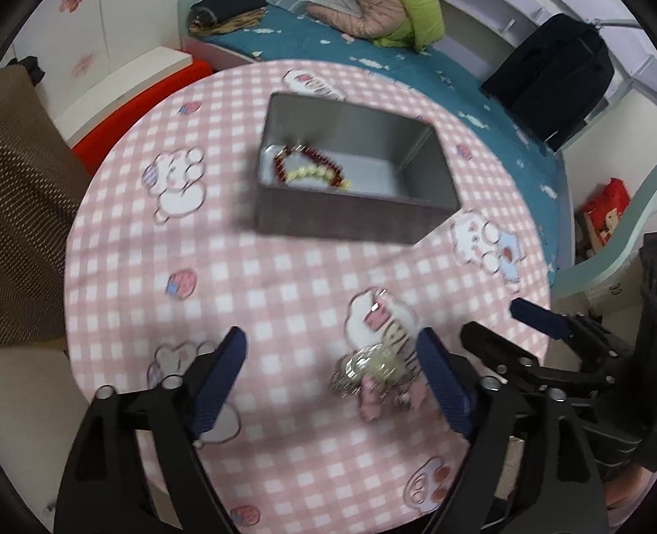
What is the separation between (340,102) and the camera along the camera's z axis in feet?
0.573

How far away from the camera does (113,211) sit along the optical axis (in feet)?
0.551

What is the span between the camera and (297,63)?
0.913 feet

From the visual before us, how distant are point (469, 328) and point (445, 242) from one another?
12.5 cm

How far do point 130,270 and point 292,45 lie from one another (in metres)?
1.050

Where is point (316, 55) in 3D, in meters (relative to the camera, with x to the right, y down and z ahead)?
(-0.049, -0.802, 0.745)

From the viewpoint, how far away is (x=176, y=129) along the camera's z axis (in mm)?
207

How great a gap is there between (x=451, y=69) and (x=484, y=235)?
4.675 ft

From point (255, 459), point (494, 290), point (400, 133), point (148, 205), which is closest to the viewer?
point (255, 459)

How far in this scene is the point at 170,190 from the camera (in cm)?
18.8

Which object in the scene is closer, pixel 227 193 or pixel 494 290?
pixel 227 193

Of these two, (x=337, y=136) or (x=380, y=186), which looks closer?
(x=337, y=136)

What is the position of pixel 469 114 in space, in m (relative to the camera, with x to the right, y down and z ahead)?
(0.615, -0.661, 0.862)

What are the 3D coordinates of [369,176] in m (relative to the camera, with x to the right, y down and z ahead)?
(0.039, -0.086, 0.237)

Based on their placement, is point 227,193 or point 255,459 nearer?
point 255,459

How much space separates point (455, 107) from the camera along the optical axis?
2.787 feet

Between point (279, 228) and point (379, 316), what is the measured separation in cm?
10.1

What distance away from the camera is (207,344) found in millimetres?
162

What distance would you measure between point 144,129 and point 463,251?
0.364 m

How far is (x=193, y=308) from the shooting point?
0.547ft

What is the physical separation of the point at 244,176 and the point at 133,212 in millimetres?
106

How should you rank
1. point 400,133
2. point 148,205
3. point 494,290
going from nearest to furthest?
point 148,205 < point 400,133 < point 494,290

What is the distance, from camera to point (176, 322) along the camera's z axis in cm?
16.0
